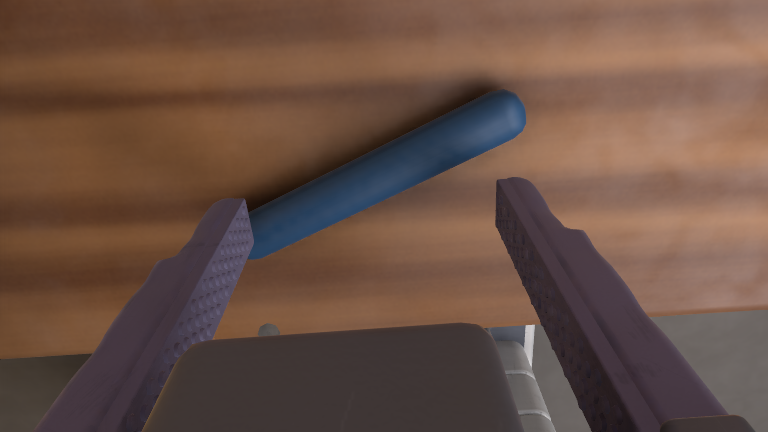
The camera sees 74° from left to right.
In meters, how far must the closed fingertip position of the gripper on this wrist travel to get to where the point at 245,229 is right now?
0.041

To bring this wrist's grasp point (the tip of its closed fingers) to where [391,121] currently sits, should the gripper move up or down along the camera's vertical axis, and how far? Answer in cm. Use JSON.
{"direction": "up", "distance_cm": 3.3}

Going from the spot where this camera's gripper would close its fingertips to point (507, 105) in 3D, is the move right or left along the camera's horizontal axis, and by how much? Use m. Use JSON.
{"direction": "right", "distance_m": 0.045}

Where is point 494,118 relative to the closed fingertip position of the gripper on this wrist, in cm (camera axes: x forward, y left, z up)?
(0.2, -4.1, 3.1)

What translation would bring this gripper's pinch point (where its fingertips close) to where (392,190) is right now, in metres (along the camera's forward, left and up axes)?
(0.014, -0.007, 0.008)

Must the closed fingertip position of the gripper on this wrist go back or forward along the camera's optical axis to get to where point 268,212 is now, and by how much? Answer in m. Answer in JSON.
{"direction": "forward", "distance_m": 0.020}

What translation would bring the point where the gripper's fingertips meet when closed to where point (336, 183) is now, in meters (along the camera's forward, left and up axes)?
(0.014, 0.013, 0.010)

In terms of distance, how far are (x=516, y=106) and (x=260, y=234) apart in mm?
102

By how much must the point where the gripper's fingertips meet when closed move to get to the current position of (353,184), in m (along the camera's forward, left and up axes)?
(0.012, 0.007, 0.010)

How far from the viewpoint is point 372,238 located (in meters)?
0.210

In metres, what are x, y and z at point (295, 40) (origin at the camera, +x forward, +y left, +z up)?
(0.176, 0.030, 0.060)

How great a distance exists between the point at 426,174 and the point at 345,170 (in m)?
0.029

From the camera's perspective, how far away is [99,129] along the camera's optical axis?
0.619 ft

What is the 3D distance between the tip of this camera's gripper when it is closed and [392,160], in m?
0.021

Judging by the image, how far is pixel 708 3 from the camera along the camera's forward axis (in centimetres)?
17.2

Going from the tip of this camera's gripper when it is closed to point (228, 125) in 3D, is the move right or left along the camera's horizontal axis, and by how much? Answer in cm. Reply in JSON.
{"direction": "left", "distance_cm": 5.4}

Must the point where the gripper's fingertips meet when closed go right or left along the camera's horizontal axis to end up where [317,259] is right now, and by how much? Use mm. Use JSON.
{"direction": "left", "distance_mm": 24}

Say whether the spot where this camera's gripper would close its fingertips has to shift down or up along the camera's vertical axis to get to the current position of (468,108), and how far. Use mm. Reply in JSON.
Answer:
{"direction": "up", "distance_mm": 35}

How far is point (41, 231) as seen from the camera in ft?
0.679

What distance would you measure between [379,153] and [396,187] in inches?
0.53
